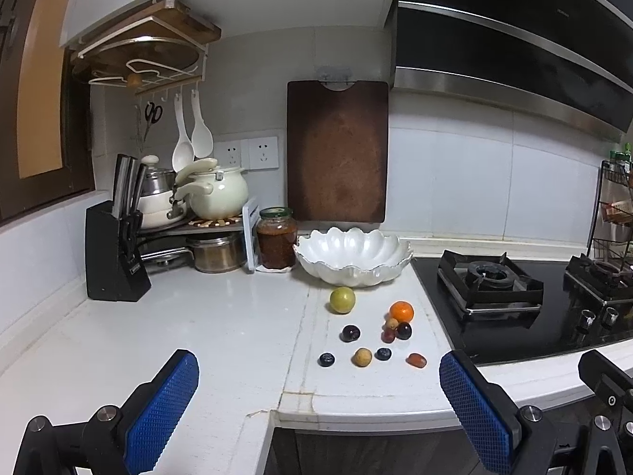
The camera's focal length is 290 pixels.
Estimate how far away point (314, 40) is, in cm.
62.0
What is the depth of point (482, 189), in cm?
74.7
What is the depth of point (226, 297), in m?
0.610
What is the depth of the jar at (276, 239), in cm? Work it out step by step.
Real span ~ 15.7 cm
Edges: (276, 207), (276, 270)
Span in pixels = 270 - 207 = 63 px
Distance = focal length * real span / span in pixels = 290 * 15.7 / 63 = 72.3 cm
